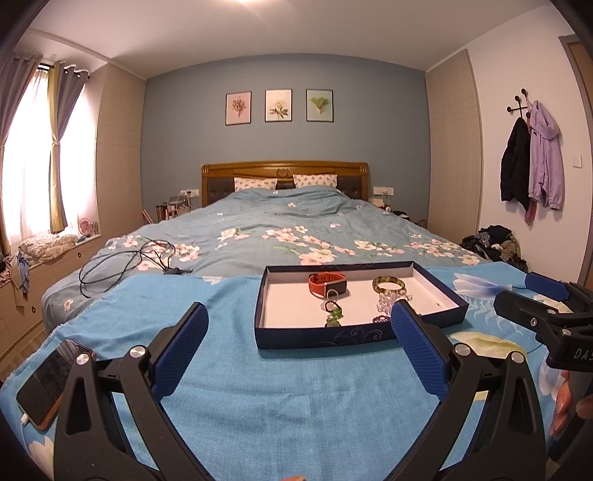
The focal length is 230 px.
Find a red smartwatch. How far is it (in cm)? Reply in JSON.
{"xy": [328, 283], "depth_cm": 35.6}
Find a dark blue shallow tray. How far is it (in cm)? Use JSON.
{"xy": [318, 339], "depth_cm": 24.4}
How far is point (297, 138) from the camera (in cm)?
229.6
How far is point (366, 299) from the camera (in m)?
0.352
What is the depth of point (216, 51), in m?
1.797
